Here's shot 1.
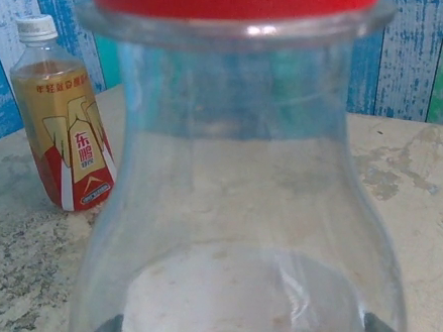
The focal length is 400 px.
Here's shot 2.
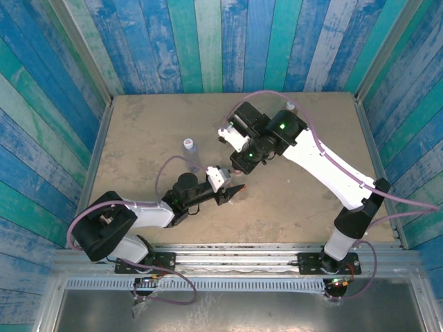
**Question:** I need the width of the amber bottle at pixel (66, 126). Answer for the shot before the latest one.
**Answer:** around 6.6 centimetres

